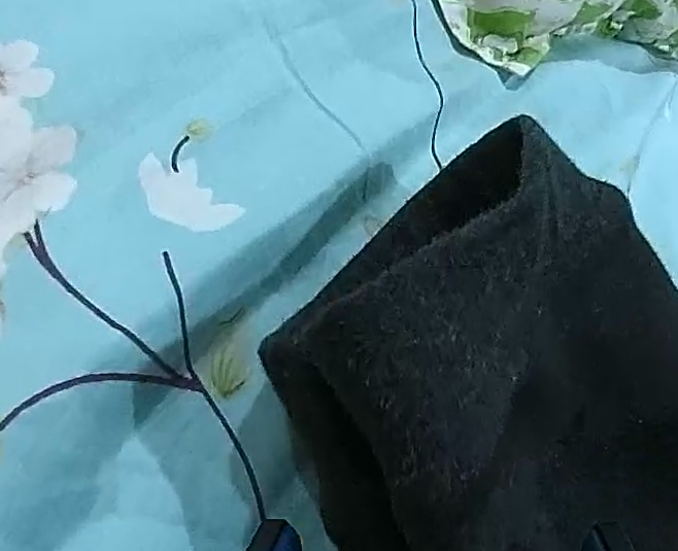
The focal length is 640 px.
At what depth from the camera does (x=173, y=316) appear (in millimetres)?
127

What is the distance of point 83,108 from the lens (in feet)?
0.447

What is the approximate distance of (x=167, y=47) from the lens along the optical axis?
0.158 metres

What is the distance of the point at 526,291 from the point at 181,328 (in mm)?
70

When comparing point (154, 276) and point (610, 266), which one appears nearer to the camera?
point (154, 276)

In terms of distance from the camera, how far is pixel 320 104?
0.178 meters

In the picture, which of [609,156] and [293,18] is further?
[609,156]

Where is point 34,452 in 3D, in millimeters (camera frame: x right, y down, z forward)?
(-55, 29, 101)

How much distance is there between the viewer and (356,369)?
0.317ft

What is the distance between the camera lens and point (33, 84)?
0.131m

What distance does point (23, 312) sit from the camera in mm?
110

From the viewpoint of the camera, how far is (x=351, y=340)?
3.83 inches

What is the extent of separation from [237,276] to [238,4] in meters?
0.093

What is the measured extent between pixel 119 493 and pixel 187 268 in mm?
49

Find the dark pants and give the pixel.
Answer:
[516,401]

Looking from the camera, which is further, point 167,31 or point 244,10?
point 244,10

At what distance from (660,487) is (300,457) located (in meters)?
0.097

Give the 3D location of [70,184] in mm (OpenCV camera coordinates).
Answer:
(-58, -21, 127)
